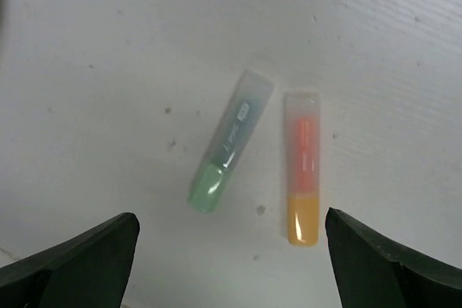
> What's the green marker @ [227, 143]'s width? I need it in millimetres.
About 27 mm.
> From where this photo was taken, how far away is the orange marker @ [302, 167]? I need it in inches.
About 10.2 in.
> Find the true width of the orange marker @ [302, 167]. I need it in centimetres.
About 2.4 cm.
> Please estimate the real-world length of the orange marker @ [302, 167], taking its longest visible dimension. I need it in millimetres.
About 118 mm.
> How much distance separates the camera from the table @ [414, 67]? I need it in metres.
About 0.230 m.
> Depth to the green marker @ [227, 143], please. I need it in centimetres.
About 25.8 cm.
